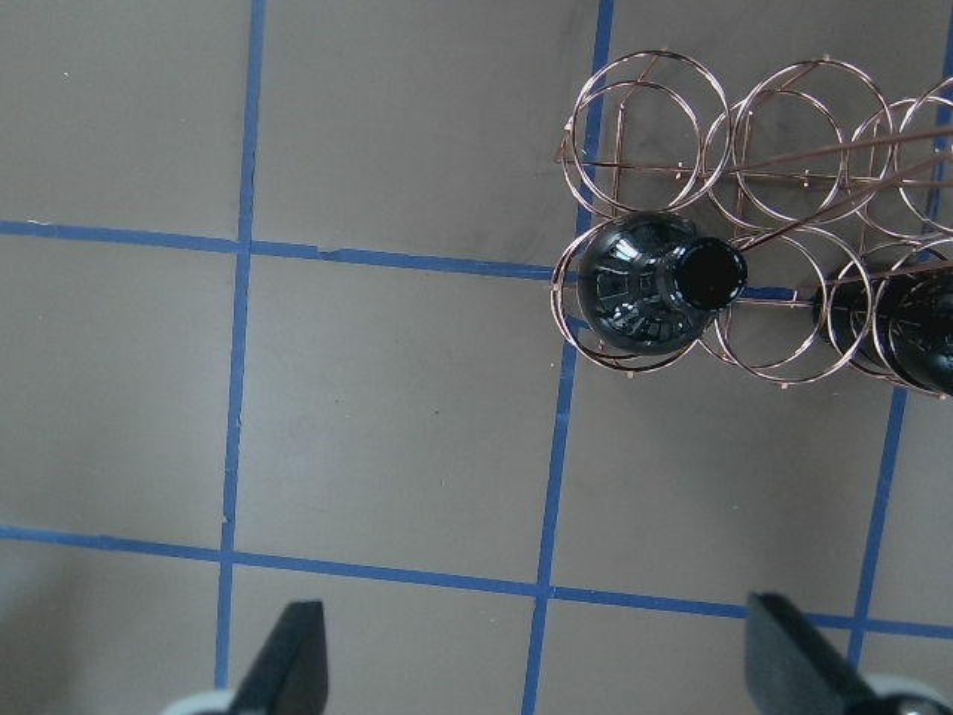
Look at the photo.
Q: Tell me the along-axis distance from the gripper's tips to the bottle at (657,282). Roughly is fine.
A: About 12 centimetres.
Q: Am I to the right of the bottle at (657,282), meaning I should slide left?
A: Nope.
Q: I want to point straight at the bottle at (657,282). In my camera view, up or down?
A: Up.
